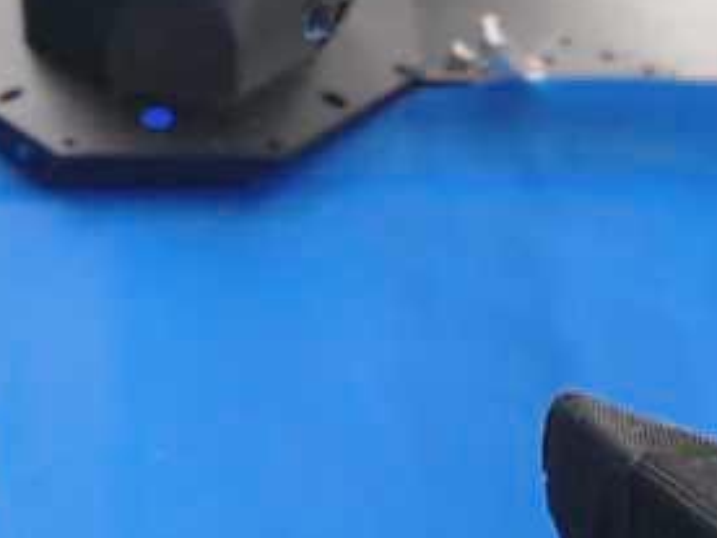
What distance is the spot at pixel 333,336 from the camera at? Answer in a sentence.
Seen from the camera, the spot at pixel 333,336 lies at a depth of 0.594 m.
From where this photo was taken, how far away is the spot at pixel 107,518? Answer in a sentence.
From where the picture was taken, the spot at pixel 107,518 is about 0.522 m away.
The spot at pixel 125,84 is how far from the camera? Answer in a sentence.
The range from the camera to the spot at pixel 125,84 is 0.649 m.
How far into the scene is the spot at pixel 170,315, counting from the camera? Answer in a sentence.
From the viewpoint of this photo, the spot at pixel 170,315 is 0.593 m away.
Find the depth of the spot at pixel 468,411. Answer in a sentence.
From the viewpoint of this photo, the spot at pixel 468,411 is 0.572 m away.
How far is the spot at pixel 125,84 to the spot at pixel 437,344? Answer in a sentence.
The actual distance between the spot at pixel 125,84 and the spot at pixel 437,344 is close to 0.164 m.
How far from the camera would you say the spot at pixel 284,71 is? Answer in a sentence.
The camera's distance to the spot at pixel 284,71 comes out to 0.672 m.
